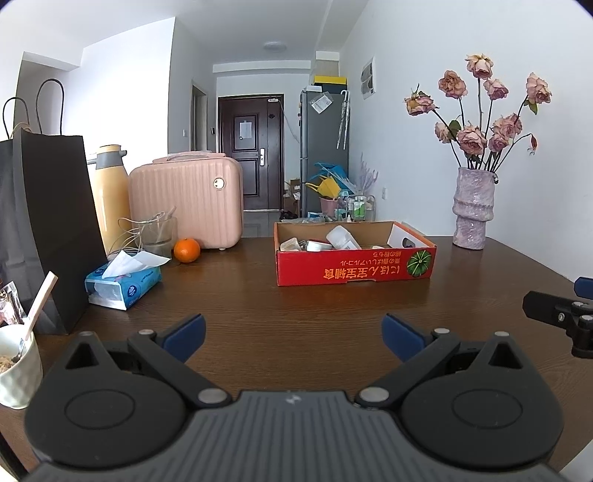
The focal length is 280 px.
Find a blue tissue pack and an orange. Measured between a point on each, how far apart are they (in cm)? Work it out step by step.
Blue tissue pack: at (120, 291), depth ≈ 39.2 cm
Orange: at (186, 250), depth ≈ 60.3 cm
Gap in the image plane ≈ 7.9 cm
Depth gap = 60.3 − 39.2 = 21.1 cm
Distance = √(gap in the image plane² + depth gap²) = √(7.9² + 21.1²) = 22.5 cm
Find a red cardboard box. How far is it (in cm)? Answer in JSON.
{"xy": [297, 268], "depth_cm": 50.3}
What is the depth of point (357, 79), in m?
2.444
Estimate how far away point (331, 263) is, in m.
0.503
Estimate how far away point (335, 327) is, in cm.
38.7
